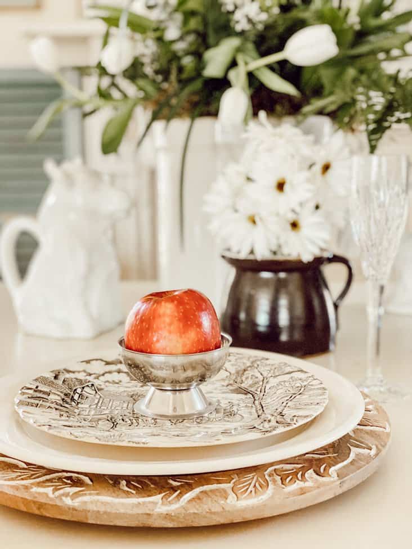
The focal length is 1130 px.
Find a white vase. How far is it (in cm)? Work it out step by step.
Pixel: (195, 235)
Edge pixels: (182, 118), (192, 287)
Apparent size = √((192 − 182)² + (287 − 118)²) = 169 px
Physical size ≈ 20.5 cm
Depth = focal length × physical size ÷ apparent size = 1130 × 20.5 ÷ 169 = 137.1 cm
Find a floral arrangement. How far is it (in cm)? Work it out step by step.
Pixel: (281, 193)
Edge pixels: (222, 245), (344, 137)
Apparent size = √((344 − 222)² + (245 − 137)²) = 163 px
Physical size ≈ 16.3 cm
Depth = focal length × physical size ÷ apparent size = 1130 × 16.3 ÷ 163 = 113.0 cm
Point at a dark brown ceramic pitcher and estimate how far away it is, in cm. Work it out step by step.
Pixel: (283, 305)
Edge pixels: (227, 305), (338, 306)
Apparent size = √((338 − 227)² + (306 − 305)²) = 111 px
Physical size ≈ 11.2 cm
Depth = focal length × physical size ÷ apparent size = 1130 × 11.2 ÷ 111 = 114.0 cm
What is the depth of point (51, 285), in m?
1.25
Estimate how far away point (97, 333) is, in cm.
126.5
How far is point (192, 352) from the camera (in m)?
0.89
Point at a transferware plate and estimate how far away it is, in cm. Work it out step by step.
Pixel: (116, 396)
Edge pixels: (17, 407), (326, 400)
Apparent size = √((326 − 17)² + (407 − 400)²) = 309 px
Physical size ≈ 23.7 cm
Depth = focal length × physical size ÷ apparent size = 1130 × 23.7 ÷ 309 = 86.7 cm
